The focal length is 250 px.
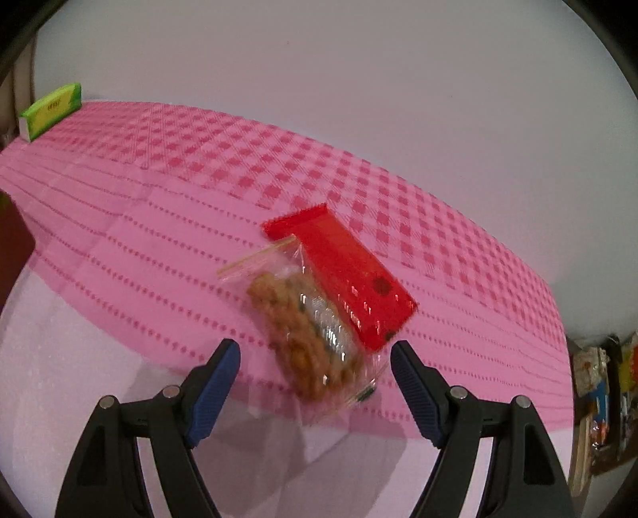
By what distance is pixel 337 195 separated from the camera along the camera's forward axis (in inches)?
8.87

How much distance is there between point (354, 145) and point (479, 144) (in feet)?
0.55

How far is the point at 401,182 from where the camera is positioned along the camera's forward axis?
0.29 metres

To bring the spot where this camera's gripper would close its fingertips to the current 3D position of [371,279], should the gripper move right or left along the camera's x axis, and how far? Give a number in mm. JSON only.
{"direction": "right", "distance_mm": 39}

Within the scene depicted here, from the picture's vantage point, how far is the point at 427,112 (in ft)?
0.73

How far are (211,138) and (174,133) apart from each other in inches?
2.00

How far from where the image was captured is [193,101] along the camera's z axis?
26.1 cm

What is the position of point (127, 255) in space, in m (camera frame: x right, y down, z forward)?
(-0.124, -0.013, 0.128)

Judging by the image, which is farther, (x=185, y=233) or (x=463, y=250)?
(x=463, y=250)

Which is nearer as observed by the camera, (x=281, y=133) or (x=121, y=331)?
(x=121, y=331)

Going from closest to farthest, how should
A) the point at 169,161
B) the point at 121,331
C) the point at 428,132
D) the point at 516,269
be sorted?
the point at 121,331, the point at 169,161, the point at 428,132, the point at 516,269

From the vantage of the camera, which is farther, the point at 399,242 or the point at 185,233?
the point at 399,242

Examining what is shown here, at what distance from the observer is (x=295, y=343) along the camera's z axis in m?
0.12

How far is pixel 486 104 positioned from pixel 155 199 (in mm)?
362

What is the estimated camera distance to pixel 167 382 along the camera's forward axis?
10.0 cm

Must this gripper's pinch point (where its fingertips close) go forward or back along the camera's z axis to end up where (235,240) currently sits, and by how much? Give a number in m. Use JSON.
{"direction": "forward", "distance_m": 0.031}

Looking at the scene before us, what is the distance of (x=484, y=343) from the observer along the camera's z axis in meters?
0.18

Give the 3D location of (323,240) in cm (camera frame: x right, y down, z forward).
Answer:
(0.6, -2.4, 17.1)

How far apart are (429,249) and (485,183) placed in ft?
0.54

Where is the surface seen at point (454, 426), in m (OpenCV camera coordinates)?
(0.042, 0.045, 0.054)

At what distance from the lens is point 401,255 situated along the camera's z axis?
20.5 cm

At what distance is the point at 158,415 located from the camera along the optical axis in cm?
5.5

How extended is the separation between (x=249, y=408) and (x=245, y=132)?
0.928ft

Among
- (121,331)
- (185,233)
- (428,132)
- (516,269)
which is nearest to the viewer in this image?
(121,331)

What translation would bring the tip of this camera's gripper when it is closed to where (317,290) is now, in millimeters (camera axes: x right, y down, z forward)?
(2, -26, 4)

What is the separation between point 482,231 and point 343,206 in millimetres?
240

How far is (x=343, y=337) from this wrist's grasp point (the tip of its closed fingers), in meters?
0.02
